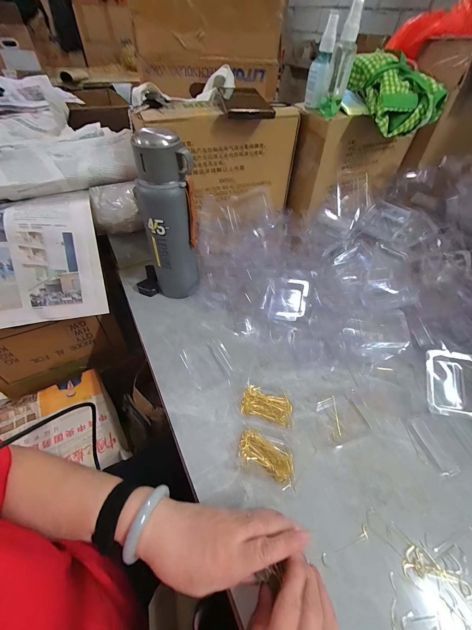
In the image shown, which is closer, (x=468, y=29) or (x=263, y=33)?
(x=468, y=29)

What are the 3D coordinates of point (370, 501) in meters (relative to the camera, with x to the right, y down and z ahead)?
(0.162, 0.225, 0.319)

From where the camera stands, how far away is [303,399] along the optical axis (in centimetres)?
39.8

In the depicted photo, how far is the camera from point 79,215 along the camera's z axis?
0.469m

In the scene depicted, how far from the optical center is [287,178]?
0.555 metres

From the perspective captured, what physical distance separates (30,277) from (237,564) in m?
0.513

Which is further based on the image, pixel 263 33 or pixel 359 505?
pixel 263 33

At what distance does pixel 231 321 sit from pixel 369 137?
1.514 feet

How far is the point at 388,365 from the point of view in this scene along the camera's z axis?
45.2 cm

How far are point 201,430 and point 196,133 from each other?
0.475 m

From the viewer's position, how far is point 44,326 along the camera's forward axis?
603mm

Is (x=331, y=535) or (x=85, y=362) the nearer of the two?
(x=331, y=535)

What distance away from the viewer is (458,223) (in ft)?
1.926

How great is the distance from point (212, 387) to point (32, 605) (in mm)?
263

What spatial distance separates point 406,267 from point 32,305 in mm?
709

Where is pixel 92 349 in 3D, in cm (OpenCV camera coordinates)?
(-40.3, 9.8, 74.4)

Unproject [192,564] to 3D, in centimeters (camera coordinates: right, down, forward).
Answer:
(-3.9, 22.4, 23.8)

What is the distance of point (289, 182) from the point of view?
1.847ft

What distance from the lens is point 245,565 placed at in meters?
0.235

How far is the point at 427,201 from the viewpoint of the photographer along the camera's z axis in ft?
1.948

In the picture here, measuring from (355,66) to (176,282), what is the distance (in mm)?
529

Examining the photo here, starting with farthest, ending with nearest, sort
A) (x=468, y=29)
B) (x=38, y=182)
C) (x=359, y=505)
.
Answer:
(x=468, y=29)
(x=38, y=182)
(x=359, y=505)

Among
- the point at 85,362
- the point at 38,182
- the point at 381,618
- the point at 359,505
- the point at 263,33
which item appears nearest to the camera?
the point at 381,618
